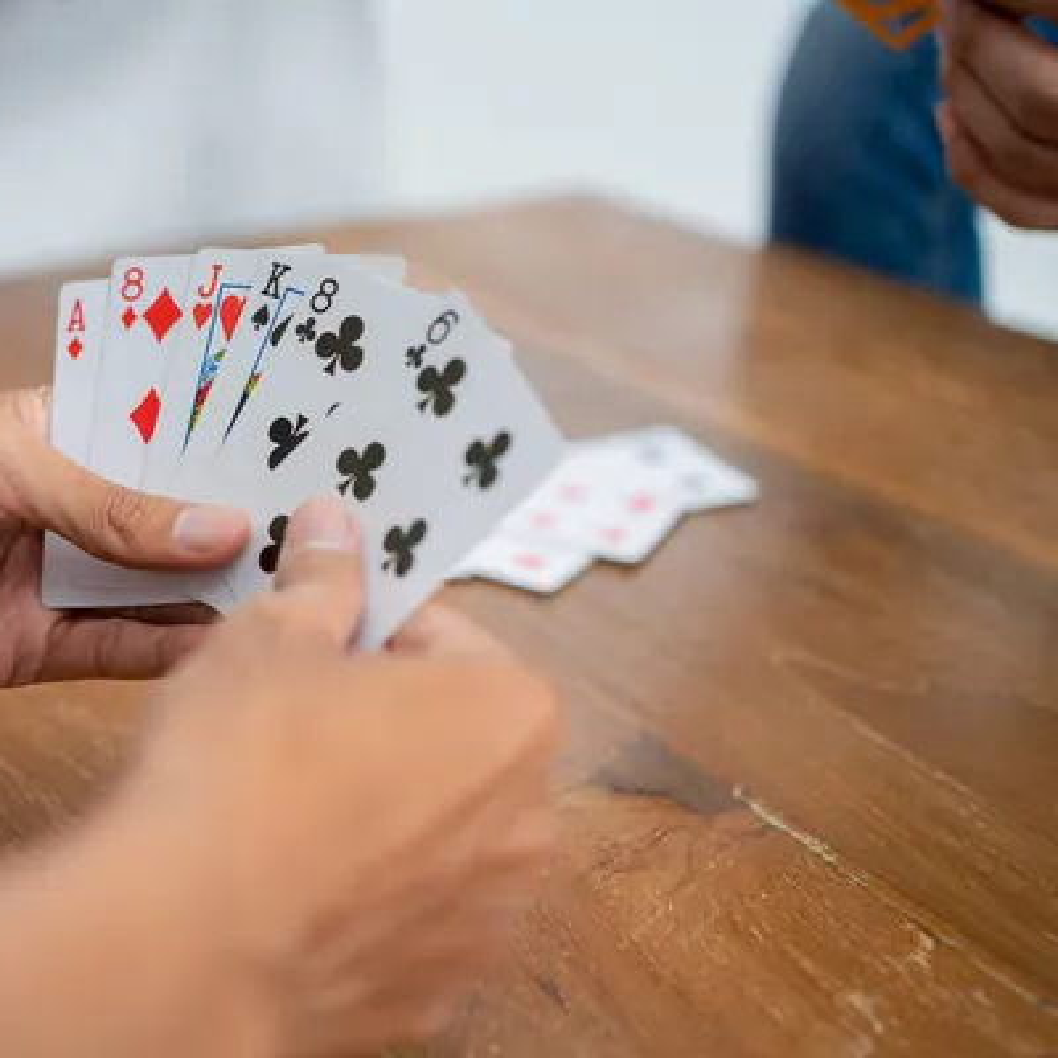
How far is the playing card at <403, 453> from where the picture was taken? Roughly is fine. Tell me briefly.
Estimated at 60 centimetres.
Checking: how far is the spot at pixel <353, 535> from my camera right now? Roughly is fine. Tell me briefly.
I'd estimate 59 centimetres.
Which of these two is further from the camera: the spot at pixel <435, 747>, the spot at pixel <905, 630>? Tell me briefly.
The spot at pixel <905, 630>, it's more distant.
